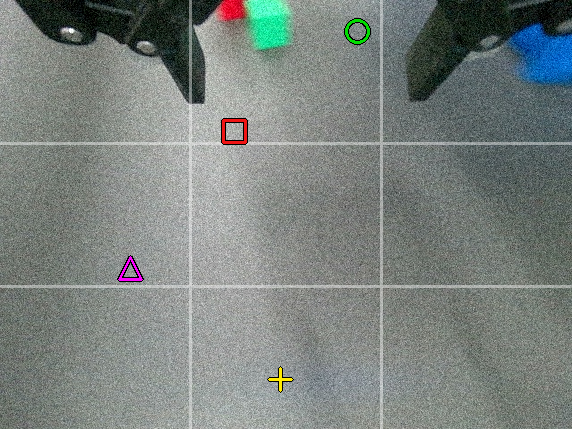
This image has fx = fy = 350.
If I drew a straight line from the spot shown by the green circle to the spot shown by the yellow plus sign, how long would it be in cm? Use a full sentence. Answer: A string stretched from the spot shown by the green circle to the spot shown by the yellow plus sign would measure 35 centimeters.
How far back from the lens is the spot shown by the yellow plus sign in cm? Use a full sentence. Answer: The distance between the lens and the spot shown by the yellow plus sign is 20 centimeters.
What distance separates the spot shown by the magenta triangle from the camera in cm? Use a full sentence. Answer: Measured from the camera, the spot shown by the magenta triangle is 24 centimeters away.
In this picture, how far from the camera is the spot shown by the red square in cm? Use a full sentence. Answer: From the viewpoint of this photo, the spot shown by the red square is 30 centimeters away.
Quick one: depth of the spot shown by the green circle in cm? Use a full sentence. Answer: The estimated depth of the spot shown by the green circle from the camera is 37 centimeters.
